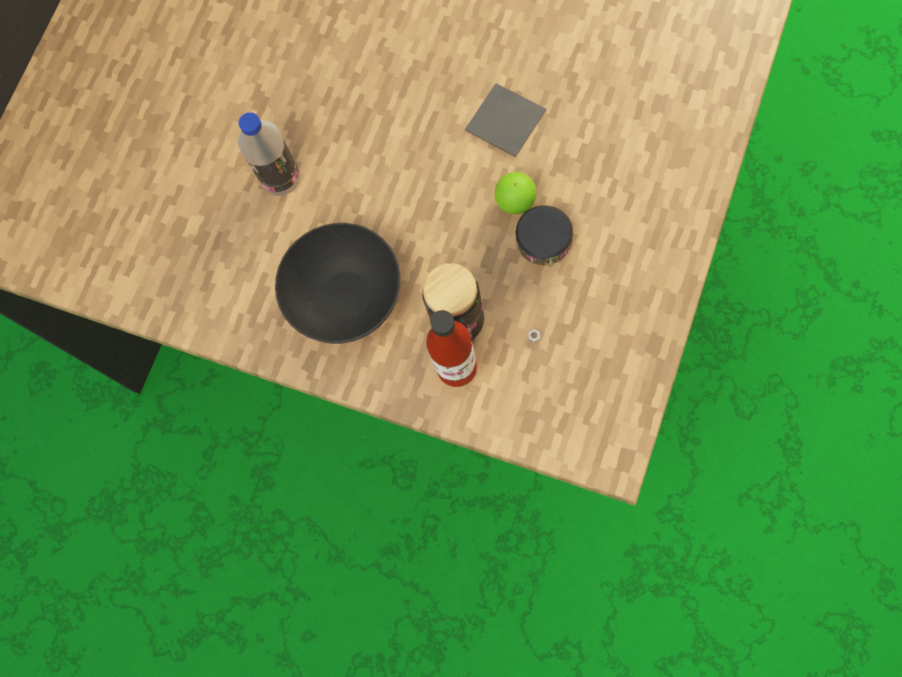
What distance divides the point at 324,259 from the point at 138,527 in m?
1.15

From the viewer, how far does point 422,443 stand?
239.3 centimetres

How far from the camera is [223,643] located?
2307 mm

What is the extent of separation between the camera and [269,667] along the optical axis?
2284 mm

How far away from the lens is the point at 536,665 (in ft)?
7.34

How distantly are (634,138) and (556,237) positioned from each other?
0.22m

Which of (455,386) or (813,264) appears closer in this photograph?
(455,386)

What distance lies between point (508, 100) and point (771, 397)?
3.635 feet

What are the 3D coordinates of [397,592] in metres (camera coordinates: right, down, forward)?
(-0.120, 0.571, 2.305)

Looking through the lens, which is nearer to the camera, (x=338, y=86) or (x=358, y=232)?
(x=358, y=232)

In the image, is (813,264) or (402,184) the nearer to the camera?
(402,184)

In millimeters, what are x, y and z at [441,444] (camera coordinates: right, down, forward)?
(-22, 247, 2389)

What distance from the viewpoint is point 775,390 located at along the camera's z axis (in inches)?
92.77

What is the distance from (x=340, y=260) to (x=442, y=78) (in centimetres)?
34.3

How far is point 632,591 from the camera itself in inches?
89.07

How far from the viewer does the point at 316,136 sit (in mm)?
1626

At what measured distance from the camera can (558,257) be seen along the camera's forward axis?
1.51m
